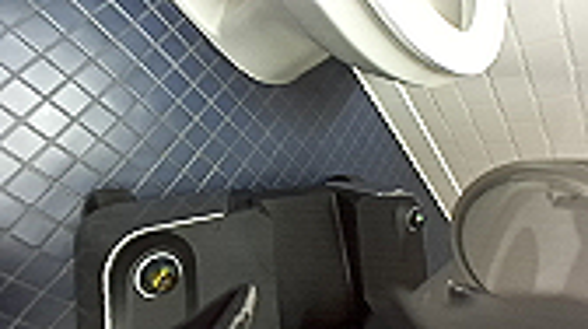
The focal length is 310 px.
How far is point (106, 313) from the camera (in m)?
0.352
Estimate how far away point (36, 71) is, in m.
0.545
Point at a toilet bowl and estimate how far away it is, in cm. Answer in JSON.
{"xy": [418, 40], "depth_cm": 38.9}
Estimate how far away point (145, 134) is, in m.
0.646
